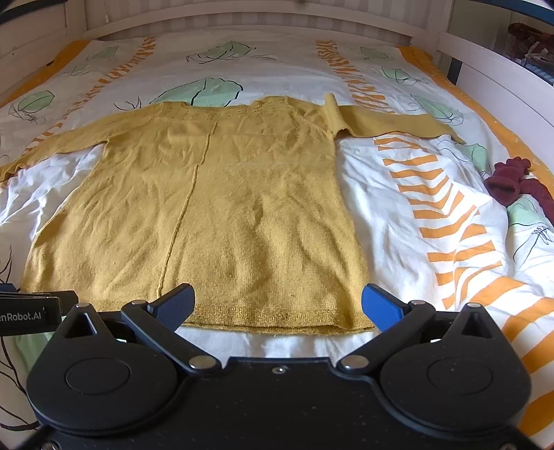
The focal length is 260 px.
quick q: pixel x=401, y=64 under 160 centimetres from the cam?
Yes
